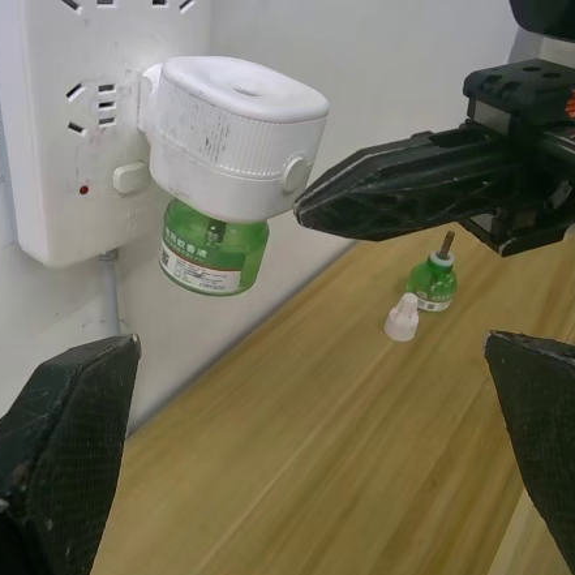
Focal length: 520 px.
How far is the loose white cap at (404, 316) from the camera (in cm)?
45.8
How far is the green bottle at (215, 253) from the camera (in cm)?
20.8
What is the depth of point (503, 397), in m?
0.097
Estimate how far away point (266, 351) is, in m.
0.434
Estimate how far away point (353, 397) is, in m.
0.406
